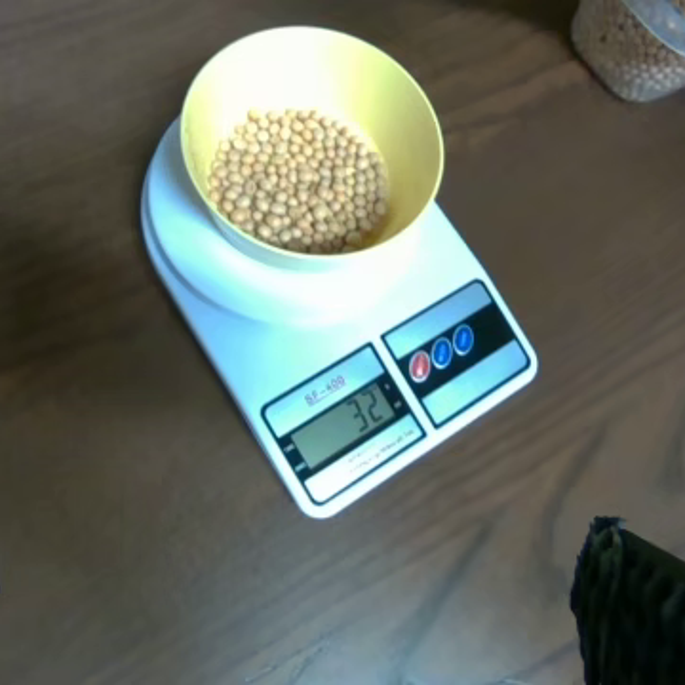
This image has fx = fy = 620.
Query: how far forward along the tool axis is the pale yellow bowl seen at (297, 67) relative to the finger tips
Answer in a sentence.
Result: Ignoring sideways offset, the pale yellow bowl is ahead of the fingertips along the tool axis by 260 mm.
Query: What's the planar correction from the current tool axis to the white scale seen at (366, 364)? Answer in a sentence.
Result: In the end effector's frame, pointing the fingers straight at the white scale seen at (366, 364) calls for a shift of 39 mm to the right and 75 mm down.
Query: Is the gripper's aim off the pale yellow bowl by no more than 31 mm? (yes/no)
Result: No
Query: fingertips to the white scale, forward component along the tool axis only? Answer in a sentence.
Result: Ignoring sideways offset, the white scale is ahead of the fingertips along the tool axis by 205 mm.
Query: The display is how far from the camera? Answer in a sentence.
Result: The picture puts the display at a depth of 308 mm.
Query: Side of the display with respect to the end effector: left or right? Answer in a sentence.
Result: The lateral correction needed for the display is to the right.
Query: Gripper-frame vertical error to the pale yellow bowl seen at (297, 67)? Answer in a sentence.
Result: In gripper coordinates, the vertical correction needed to align with the pale yellow bowl seen at (297, 67) is 60 mm up.
